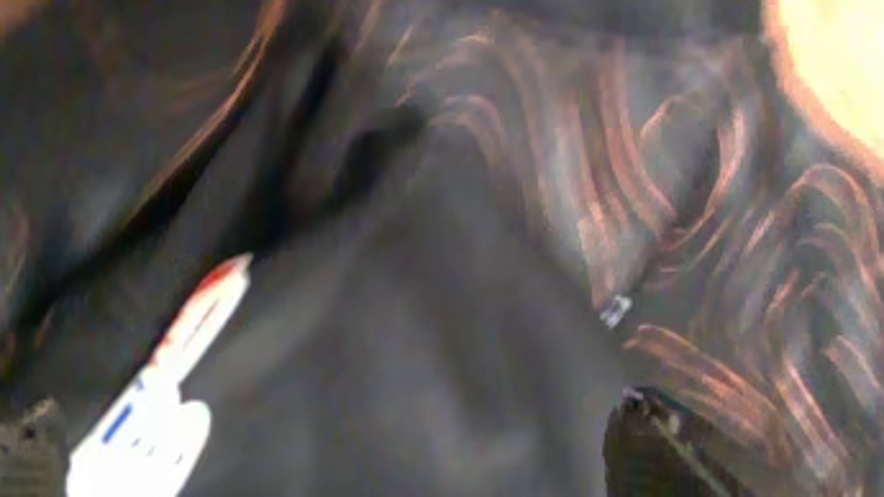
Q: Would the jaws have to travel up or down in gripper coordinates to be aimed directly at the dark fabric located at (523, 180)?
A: Down
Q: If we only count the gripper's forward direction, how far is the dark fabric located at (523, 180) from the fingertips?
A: Approx. 14.1 cm
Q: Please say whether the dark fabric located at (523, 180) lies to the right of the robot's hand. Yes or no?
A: Yes
